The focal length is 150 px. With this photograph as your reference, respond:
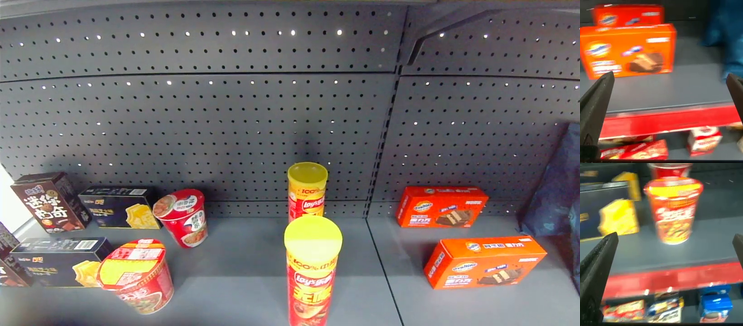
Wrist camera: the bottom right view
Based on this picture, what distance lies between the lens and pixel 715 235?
1.040 feet

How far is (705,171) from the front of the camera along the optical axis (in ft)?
1.475

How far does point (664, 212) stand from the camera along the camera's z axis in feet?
0.805

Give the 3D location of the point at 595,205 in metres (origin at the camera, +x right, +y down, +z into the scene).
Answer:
(-0.121, -0.071, 0.276)

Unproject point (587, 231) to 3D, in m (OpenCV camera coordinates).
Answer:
(-0.154, -0.027, 0.311)

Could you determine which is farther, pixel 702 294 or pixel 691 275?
pixel 702 294

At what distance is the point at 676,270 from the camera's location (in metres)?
0.266

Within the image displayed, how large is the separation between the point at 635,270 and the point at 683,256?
0.299 ft

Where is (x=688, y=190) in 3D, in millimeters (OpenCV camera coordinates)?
(43, -85, 237)

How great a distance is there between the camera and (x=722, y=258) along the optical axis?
10.64 inches

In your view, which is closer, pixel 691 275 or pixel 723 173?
pixel 691 275

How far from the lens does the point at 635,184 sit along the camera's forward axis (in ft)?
1.345

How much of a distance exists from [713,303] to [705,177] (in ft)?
1.378

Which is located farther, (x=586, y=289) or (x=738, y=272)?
(x=738, y=272)

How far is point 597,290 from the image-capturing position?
8.5 cm

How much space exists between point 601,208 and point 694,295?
0.517 m

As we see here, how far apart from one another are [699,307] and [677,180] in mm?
460

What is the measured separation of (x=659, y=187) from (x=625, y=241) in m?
0.135

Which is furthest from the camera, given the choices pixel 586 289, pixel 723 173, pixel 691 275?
pixel 723 173

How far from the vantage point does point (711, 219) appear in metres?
0.360

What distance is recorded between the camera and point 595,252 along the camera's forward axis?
0.095m

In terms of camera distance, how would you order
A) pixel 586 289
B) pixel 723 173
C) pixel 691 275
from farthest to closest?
pixel 723 173
pixel 691 275
pixel 586 289

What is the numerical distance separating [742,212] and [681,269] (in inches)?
9.55
